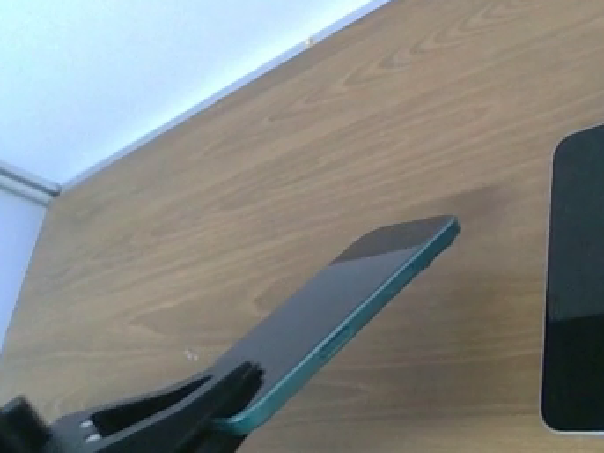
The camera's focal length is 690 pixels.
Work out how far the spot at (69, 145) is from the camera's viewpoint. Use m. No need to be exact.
It's about 0.90 m away.
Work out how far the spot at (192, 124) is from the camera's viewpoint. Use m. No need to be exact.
It's about 0.72 m away.
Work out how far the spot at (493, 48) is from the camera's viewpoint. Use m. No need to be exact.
It's about 0.41 m away.
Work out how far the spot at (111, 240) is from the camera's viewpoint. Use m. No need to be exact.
It's about 0.76 m away.
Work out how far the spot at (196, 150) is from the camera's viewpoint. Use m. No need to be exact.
It's about 0.69 m away.
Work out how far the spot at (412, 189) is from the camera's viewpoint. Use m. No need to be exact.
It's about 0.42 m away.
